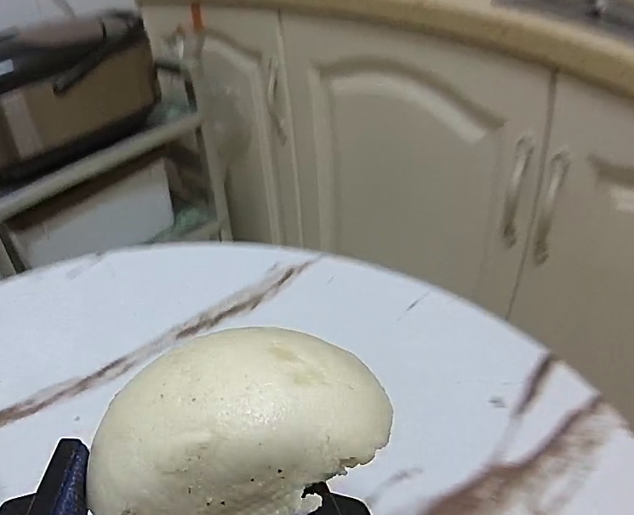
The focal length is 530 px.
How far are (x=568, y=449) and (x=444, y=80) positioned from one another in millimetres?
479

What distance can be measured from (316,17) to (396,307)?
1.740ft

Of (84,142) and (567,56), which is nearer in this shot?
(567,56)

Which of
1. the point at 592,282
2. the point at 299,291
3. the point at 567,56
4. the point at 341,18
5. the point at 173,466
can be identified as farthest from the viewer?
the point at 341,18

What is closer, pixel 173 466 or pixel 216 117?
pixel 173 466

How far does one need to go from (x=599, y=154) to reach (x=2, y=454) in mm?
566

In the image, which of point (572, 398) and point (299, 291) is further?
point (299, 291)

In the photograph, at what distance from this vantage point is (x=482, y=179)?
622 mm

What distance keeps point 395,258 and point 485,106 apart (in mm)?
309

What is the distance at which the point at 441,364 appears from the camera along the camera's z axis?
25.4 cm

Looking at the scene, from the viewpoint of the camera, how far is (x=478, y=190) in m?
0.63

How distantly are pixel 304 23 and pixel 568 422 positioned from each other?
0.64m

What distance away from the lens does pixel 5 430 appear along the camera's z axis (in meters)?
0.22

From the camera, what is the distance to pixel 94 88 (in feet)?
2.29

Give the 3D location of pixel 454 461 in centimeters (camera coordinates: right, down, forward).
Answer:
(6.3, 8.4, 21.1)

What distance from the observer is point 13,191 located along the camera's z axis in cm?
68.1

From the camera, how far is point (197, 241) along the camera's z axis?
97.5 centimetres

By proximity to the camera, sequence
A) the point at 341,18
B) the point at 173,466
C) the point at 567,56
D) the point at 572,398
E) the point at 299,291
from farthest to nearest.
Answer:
the point at 341,18
the point at 567,56
the point at 299,291
the point at 572,398
the point at 173,466

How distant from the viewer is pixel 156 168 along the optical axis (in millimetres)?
877

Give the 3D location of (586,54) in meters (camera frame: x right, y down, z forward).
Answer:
(0.271, -0.196, 0.436)

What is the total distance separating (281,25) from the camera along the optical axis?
738 millimetres

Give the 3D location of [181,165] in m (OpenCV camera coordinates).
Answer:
(-0.245, -0.174, 0.947)

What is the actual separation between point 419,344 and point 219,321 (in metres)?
0.11
